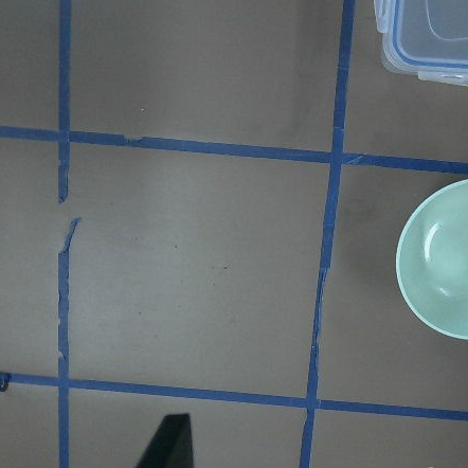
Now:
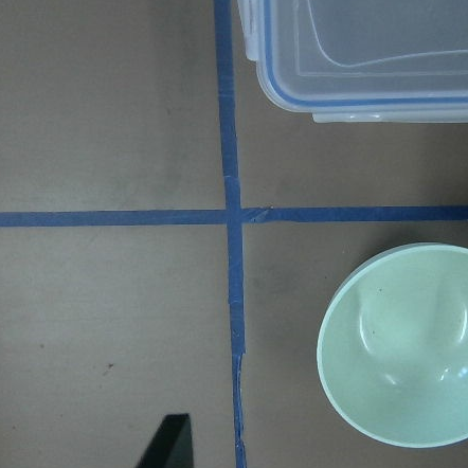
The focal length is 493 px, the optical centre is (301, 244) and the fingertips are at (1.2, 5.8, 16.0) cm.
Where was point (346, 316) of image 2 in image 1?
[414, 240]
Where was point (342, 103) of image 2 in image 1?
[440, 65]
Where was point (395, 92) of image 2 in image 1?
out of view
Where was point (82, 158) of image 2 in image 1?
[231, 104]
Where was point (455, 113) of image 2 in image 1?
out of view
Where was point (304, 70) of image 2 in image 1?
[418, 40]
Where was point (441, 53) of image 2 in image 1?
out of view
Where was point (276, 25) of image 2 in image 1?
[403, 10]
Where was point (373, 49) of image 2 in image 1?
[464, 30]
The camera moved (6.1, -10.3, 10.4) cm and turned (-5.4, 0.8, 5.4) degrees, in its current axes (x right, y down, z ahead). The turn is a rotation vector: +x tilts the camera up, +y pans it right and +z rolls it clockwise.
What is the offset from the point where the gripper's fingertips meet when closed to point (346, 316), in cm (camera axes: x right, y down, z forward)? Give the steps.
Same point in image 1: (414, 240)
Lens distortion: small
With the camera's turn undone = (414, 240) rotated by (5.4, -0.8, -5.4) degrees = (404, 183)
Disparity in y = 183 - 316 = -133 px
Pixels from centre = 183 - 244 = -61 px
Depth = (focal length × move down - pixels from centre × move ahead) / disparity = (493 × (-10.3) - (-61) × 10.4) / (-133) = (-5077.9 - (-634.4)) / (-133) = -4443.5 / (-133) = 33.4 cm
Right of the camera = (x - centre x) × depth / focal length = (346 - 301) × 33.4 / 493 = 3.0 cm
Down from the camera = (y - centre y) × depth / focal length = (316 - 244) × 33.4 / 493 = 4.9 cm
Offset = (right, down, depth) - fingertips = (3.0, 4.9, 33.4) - (1.2, 5.8, 16.0) = (1.8, -0.9, 17.4) cm
If I closed now, would that point be between the fingertips? no
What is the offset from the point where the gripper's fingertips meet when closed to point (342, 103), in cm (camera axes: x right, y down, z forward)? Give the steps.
Same point in image 1: (440, 65)
Lens distortion: small
With the camera's turn undone = (440, 65) rotated by (5.4, -0.8, -5.4) degrees = (418, -1)
Disparity in y = -1 - 103 = -104 px
Pixels from centre = -1 - 244 = -245 px
Depth = (focal length × move down - pixels from centre × move ahead) / disparity = (493 × (-10.3) - (-245) × 10.4) / (-104) = (-5077.9 - (-2548)) / (-104) = -2529.9 / (-104) = 24.3 cm
Right of the camera = (x - centre x) × depth / focal length = (342 - 301) × 24.3 / 493 = 2.0 cm
Down from the camera = (y - centre y) × depth / focal length = (103 - 244) × 24.3 / 493 = -6.9 cm
Offset = (right, down, depth) - fingertips = (2.0, -6.9, 24.3) - (1.2, 5.8, 16.0) = (0.8, -12.7, 8.3) cm
If I closed now, would that point be between the fingertips? no
